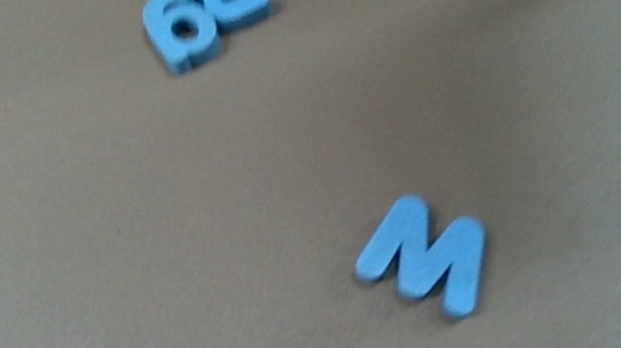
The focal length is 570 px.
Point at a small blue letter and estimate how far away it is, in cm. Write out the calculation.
Location: (452, 261)
Opposite edges: (375, 232), (479, 275)
Apparent span = √((479 - 375)² + (275 - 232)²) = 113 px
Physical span ≈ 3.5 cm
Depth = focal length × physical span / apparent span = 570 × 3.5 / 113 = 17.7 cm
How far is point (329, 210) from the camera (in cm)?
19.4
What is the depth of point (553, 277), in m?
0.185
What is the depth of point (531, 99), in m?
0.211
